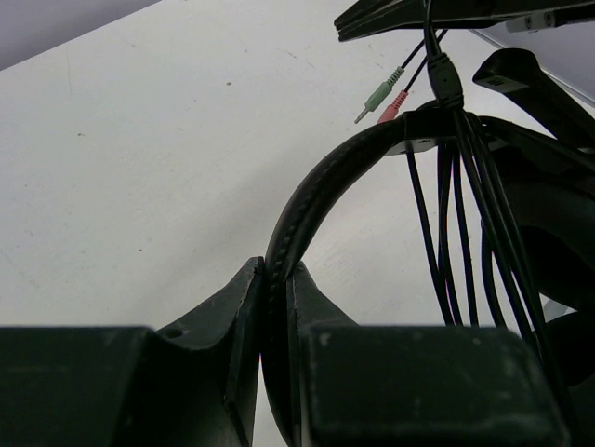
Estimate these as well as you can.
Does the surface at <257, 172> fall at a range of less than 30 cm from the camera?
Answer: no
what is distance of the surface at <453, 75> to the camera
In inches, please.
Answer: 5.3 in
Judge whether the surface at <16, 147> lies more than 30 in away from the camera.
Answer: no
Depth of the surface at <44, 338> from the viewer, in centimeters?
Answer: 3.5 cm
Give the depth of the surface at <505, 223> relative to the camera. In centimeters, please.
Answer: 13.2 cm
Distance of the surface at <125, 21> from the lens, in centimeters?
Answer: 56.1 cm
